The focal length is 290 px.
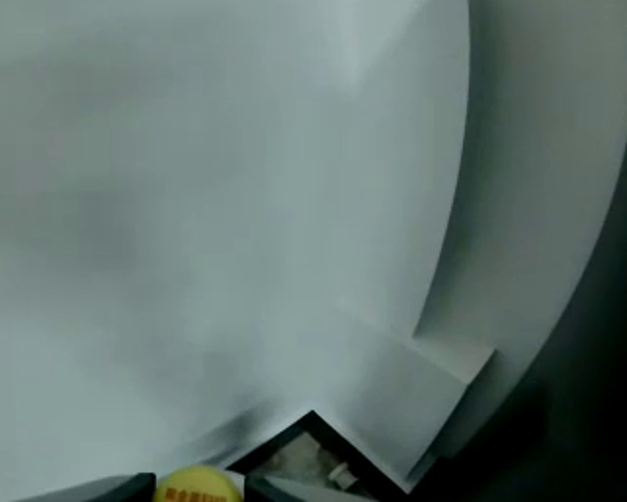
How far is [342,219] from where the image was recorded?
1.536ft

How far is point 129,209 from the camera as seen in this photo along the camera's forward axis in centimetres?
23.4

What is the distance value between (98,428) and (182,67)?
0.409 m

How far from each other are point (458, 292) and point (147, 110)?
1.470 feet

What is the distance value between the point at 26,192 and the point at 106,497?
235 mm

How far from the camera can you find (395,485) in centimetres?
49.6

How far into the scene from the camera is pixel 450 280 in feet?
1.447

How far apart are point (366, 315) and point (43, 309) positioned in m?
0.446

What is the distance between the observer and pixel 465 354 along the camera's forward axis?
16.72 inches

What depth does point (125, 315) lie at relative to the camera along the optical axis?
9.88 inches

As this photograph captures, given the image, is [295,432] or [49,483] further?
[295,432]

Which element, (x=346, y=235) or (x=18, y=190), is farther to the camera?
(x=346, y=235)

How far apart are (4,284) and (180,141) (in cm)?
20.2

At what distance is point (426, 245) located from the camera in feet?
1.317

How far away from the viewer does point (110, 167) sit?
0.213 meters

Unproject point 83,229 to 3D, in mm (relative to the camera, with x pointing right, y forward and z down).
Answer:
(-189, 204, -30)

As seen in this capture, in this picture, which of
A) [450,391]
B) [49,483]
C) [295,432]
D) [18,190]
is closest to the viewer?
[18,190]

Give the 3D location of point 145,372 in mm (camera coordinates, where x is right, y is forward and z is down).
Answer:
(-191, 284, 137)

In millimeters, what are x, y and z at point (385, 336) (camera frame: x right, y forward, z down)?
(116, 462, 127)

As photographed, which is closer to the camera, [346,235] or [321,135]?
[321,135]

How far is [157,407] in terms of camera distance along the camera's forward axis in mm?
309

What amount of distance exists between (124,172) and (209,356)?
0.823ft

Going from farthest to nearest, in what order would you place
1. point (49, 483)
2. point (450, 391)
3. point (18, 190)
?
point (450, 391) > point (49, 483) > point (18, 190)
